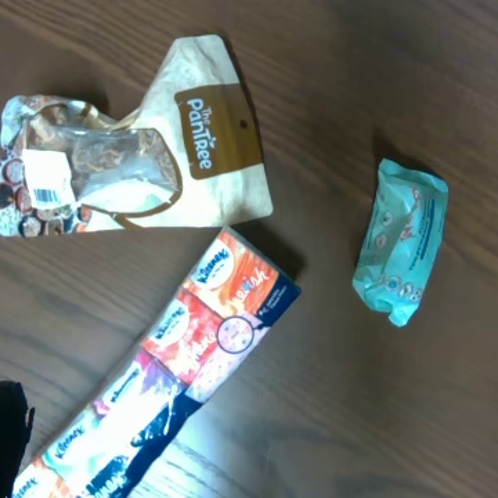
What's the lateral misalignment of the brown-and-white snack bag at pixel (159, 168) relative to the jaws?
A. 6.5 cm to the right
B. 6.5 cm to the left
B
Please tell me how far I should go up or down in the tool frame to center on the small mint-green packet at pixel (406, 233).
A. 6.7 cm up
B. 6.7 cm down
B
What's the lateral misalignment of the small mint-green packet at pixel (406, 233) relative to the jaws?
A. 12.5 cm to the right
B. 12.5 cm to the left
A
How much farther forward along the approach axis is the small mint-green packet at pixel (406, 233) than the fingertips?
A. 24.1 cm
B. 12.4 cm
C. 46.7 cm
A
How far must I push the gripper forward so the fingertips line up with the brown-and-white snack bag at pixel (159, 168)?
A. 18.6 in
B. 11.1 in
B
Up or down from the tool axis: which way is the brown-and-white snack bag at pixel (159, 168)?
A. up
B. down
B
